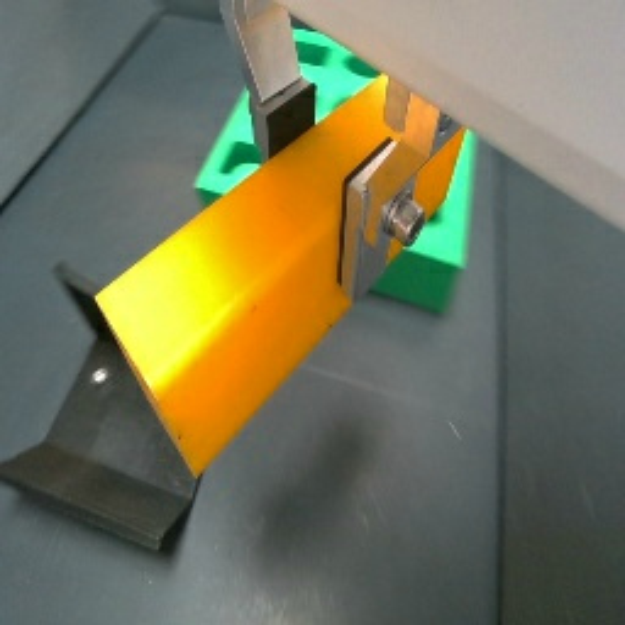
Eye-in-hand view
### From the camera, how far is the spot at pixel column 526, row 284?
A) 14.3 centimetres
B) 21.4 centimetres
C) 48.3 centimetres
D) 32.2 centimetres
D)

### Work out how far the spot at pixel column 528, row 416 is from the spot at pixel column 538, row 218.
A) 14.9 centimetres
B) 8.9 centimetres
C) 5.3 centimetres
A)

### How far off is the spot at pixel column 386, row 213 from whoever took this picture?
A) 12.5 centimetres
B) 20.7 centimetres
C) 7.5 centimetres
A)

### Depth check: which is nearer the camera, the spot at pixel column 93, row 526 or the spot at pixel column 123, row 531?
A) the spot at pixel column 93, row 526
B) the spot at pixel column 123, row 531
B)

### What depth does the camera see the spot at pixel column 426, row 299 at?
A) 15.0 centimetres
B) 32.9 centimetres
B)

### Give the depth of the spot at pixel column 538, row 218 relative to the camera.
A) 48.8 centimetres
B) 34.2 centimetres
C) 69.5 centimetres
B)

